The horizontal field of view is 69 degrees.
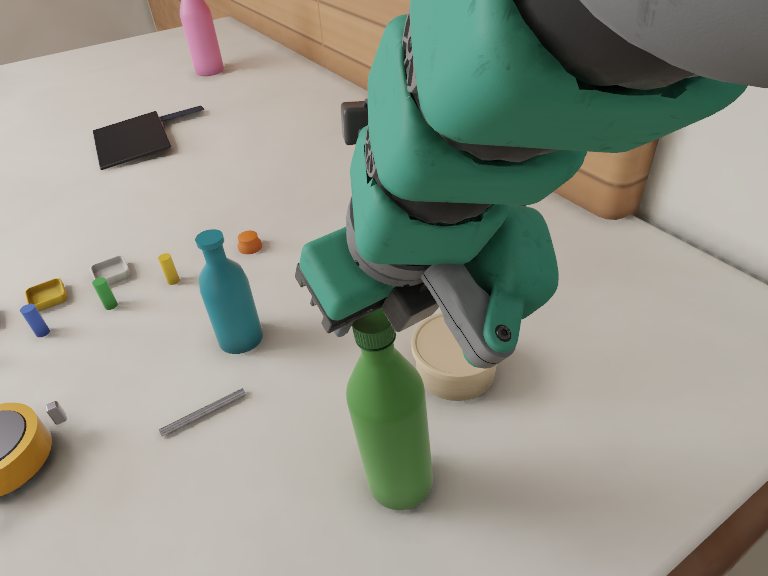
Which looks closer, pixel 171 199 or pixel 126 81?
pixel 171 199

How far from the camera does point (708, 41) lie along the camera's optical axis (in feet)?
0.287

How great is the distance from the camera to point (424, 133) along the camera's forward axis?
7.63 inches

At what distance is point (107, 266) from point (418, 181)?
0.881 metres

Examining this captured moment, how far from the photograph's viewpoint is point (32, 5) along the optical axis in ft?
10.355

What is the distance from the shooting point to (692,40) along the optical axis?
0.292ft

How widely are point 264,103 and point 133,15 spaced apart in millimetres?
2645

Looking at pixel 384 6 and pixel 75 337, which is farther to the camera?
pixel 384 6

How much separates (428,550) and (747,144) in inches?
27.84

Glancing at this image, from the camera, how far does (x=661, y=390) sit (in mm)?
691

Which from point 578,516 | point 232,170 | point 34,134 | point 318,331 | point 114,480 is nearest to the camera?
point 578,516

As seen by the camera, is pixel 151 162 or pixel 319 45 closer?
pixel 151 162

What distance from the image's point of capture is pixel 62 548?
0.578 metres

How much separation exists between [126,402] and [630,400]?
25.20 inches

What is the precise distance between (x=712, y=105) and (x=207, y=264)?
2.096 ft

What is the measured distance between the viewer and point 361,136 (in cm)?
28.0

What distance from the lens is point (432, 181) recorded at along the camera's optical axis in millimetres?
205

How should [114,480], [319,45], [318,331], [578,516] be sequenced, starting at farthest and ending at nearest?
1. [319,45]
2. [318,331]
3. [114,480]
4. [578,516]

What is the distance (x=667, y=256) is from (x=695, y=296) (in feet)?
0.319

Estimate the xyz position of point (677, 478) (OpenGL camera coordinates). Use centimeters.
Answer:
(31.8, -20.7, -60.1)

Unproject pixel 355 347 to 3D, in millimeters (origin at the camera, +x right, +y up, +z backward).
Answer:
(-40, -83, -775)

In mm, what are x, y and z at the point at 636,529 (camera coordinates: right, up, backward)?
(256, -245, -562)

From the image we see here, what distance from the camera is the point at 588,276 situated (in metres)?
0.863
